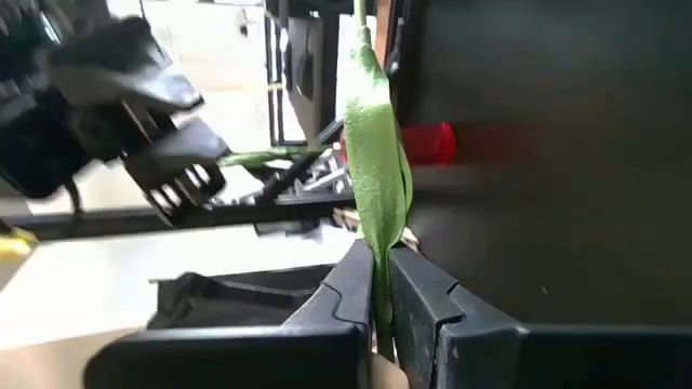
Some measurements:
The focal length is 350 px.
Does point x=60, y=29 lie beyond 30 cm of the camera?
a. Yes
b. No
b
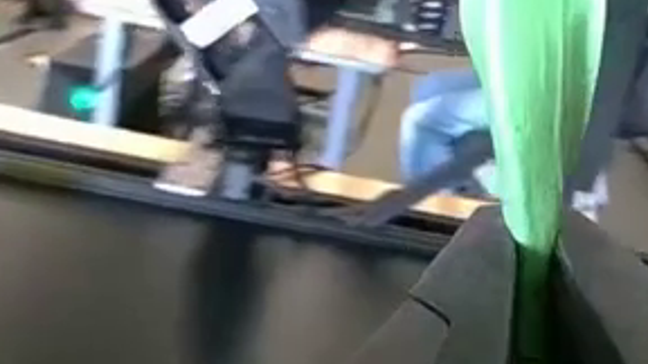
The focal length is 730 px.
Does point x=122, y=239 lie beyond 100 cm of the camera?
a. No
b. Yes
a
